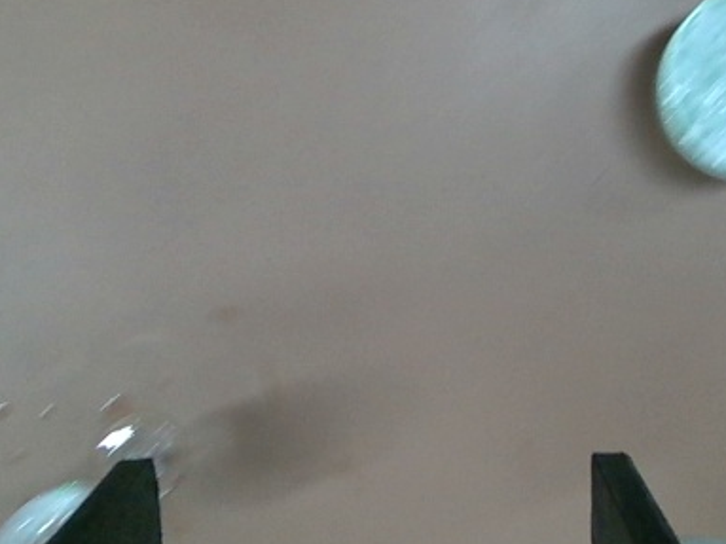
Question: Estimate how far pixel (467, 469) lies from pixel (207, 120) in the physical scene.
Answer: Estimated: 341 millimeters.

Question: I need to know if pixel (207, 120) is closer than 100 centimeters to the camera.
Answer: Yes.

